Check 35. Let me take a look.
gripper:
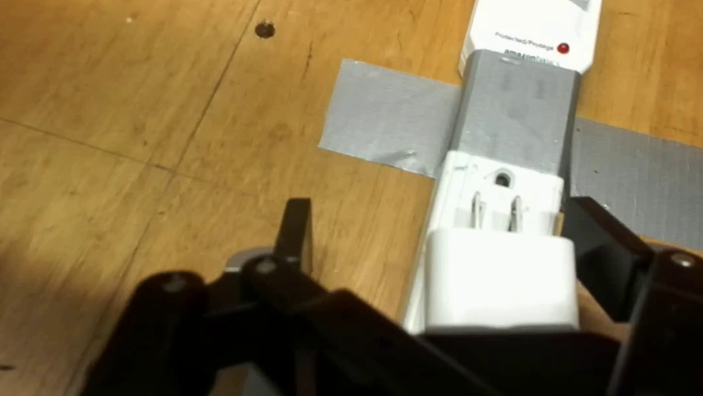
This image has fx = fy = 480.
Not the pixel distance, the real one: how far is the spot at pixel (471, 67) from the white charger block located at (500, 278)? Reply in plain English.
The Euclidean distance from the spot at pixel (471, 67) to the white charger block located at (500, 278) measures 3.7 inches.
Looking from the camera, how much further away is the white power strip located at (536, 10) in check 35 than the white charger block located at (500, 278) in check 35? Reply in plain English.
Along the optical axis, the white power strip located at (536, 10) in check 35 is offset behind the white charger block located at (500, 278) in check 35 by 2.3 inches.
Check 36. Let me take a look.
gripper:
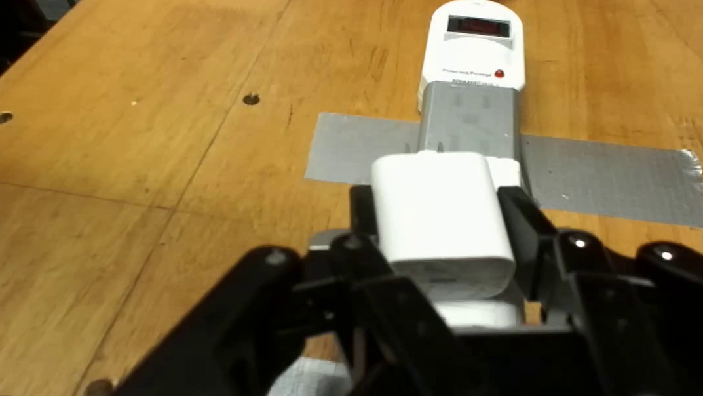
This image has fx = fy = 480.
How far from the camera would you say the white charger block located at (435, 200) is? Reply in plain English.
Measured from the camera, the white charger block located at (435, 200) is 6.0 inches away.
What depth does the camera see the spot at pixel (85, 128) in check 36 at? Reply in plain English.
The image puts the spot at pixel (85, 128) in check 36 at a depth of 10.1 inches.
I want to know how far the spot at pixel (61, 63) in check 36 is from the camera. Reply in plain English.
Judging by eye, the spot at pixel (61, 63) in check 36 is 11.6 inches from the camera.
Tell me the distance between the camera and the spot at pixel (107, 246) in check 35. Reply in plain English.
The spot at pixel (107, 246) in check 35 lies at roughly 7.6 inches from the camera.
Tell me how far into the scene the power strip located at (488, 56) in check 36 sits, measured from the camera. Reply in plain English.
The image puts the power strip located at (488, 56) in check 36 at a depth of 9.5 inches.
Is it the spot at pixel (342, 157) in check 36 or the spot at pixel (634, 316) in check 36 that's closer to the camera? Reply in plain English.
Looking at the spot at pixel (342, 157) in check 36 and the spot at pixel (634, 316) in check 36, what sits nearer the lens is the spot at pixel (634, 316) in check 36.
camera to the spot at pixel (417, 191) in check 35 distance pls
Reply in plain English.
Looking through the camera, the spot at pixel (417, 191) in check 35 is about 7.9 inches away.
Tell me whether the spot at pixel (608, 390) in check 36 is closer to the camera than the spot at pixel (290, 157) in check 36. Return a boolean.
True
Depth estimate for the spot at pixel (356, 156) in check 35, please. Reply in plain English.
The depth of the spot at pixel (356, 156) in check 35 is 8.1 inches.
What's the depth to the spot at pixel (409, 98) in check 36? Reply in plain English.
Measured from the camera, the spot at pixel (409, 98) in check 36 is 10.5 inches away.
